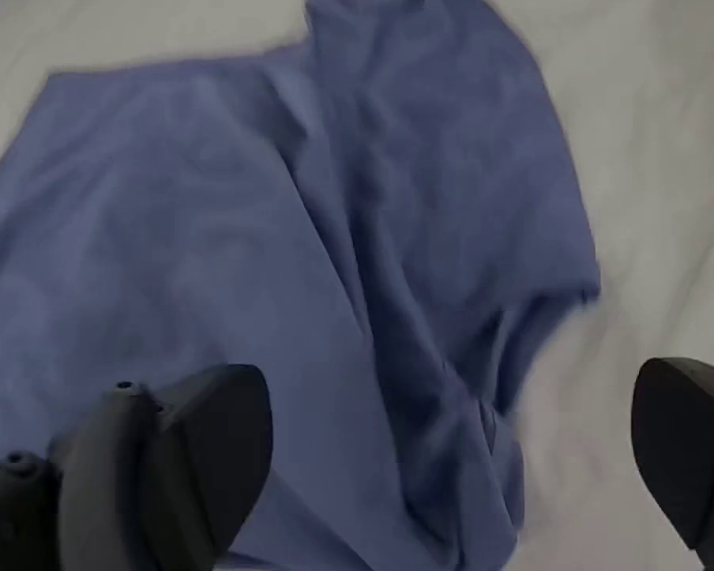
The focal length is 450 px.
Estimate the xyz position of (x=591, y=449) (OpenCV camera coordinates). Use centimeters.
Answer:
(10.3, 8.4, 18.7)

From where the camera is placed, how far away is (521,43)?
280 millimetres

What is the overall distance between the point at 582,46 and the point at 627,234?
0.168 m

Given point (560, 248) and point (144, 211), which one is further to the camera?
point (144, 211)

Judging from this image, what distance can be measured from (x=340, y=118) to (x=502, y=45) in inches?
5.22

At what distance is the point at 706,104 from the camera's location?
0.228m

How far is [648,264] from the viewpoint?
0.683 feet

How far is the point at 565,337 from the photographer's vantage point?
21.0cm

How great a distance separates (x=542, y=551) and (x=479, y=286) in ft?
0.450

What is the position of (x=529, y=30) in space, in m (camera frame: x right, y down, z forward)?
(0.135, -0.202, 0.298)

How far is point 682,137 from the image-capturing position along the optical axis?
22.6 cm

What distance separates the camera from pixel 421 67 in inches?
11.56

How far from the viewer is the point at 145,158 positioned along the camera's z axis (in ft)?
1.120

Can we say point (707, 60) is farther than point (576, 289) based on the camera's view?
Yes

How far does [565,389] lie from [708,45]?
30.1 cm

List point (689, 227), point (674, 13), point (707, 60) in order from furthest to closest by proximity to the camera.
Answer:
point (674, 13) > point (707, 60) > point (689, 227)

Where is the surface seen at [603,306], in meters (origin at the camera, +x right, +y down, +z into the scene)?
(0.125, 0.016, 0.209)

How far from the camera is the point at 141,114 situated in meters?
0.372

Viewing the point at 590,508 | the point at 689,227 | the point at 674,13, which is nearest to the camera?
the point at 590,508

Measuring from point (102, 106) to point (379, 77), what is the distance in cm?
28.9

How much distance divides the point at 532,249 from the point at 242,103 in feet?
0.843

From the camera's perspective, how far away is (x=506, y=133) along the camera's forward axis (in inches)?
10.01

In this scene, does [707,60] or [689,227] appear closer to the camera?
[689,227]
